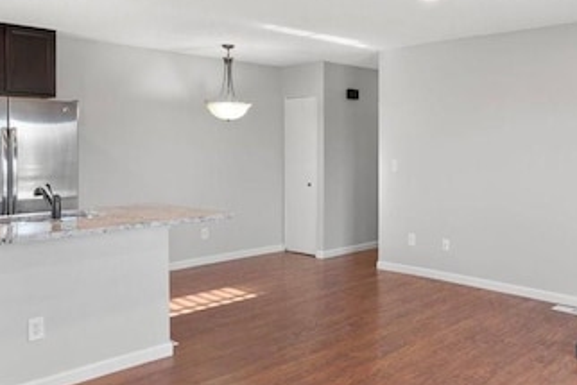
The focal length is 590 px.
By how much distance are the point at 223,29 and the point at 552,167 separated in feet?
10.3

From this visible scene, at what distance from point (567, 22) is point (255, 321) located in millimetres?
3548

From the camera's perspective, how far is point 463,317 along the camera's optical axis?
4582 mm

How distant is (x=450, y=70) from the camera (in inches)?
219

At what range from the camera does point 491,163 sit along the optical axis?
529 cm

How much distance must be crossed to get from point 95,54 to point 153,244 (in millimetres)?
2834

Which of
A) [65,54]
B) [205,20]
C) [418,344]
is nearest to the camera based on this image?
[418,344]

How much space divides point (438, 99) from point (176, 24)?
2576 mm

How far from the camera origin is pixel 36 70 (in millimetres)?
5435

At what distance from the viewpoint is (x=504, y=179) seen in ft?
17.1

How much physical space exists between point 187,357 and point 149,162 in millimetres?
2952

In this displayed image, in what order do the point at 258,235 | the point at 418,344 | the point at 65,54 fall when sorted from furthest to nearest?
the point at 258,235, the point at 65,54, the point at 418,344

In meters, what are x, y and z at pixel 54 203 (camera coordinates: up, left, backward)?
(-0.05, 1.48, -4.06)

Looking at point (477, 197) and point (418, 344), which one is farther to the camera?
point (477, 197)

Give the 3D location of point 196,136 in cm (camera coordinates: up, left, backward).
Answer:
(65, 102, -687)

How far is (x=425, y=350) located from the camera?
155 inches

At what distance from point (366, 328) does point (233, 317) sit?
43.0 inches

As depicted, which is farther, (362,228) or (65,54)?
(362,228)

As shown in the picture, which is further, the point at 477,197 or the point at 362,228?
the point at 362,228

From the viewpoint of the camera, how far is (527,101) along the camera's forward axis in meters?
4.96

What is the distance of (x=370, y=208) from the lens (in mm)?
7742

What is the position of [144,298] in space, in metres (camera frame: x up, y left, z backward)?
(-0.66, 0.90, -4.01)

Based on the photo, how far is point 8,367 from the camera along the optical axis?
3514 mm
